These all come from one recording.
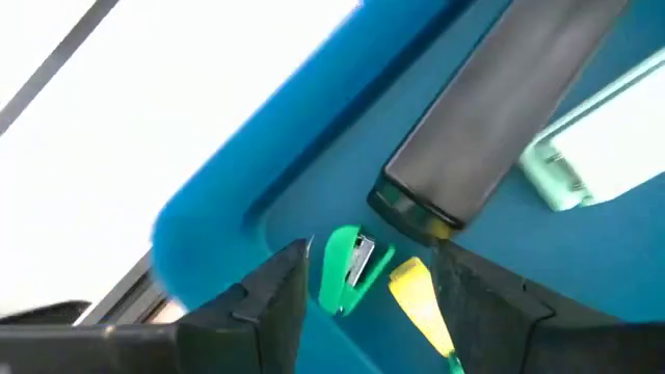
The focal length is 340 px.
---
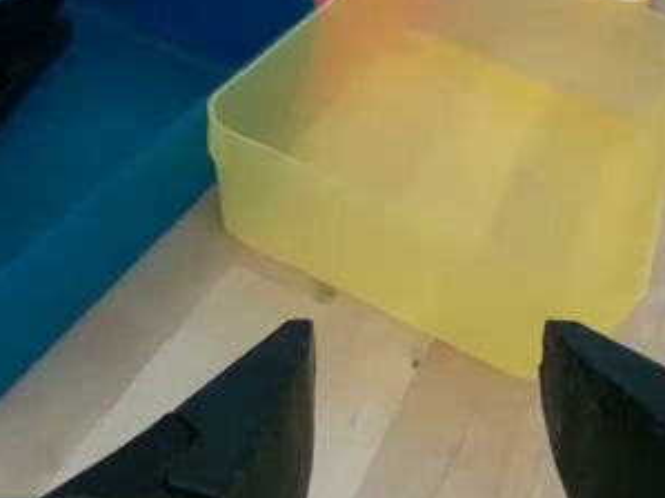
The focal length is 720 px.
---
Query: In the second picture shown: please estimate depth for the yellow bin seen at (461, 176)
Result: 0.387 m
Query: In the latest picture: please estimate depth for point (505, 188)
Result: 0.387 m
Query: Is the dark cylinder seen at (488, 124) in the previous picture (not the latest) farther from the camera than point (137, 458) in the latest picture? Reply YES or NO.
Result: YES
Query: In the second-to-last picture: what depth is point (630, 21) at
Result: 0.139 m
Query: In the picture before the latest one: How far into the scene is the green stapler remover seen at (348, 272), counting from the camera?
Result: 0.137 m
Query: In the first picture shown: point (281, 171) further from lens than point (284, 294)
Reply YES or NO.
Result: YES
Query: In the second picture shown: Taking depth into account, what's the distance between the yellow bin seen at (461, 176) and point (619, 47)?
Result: 0.142 m
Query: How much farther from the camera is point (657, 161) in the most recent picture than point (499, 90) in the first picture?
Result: 0.254 m
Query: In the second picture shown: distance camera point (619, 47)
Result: 0.430 m
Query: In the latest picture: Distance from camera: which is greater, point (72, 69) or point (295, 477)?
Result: point (72, 69)
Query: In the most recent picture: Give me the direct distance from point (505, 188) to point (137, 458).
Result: 0.343 m
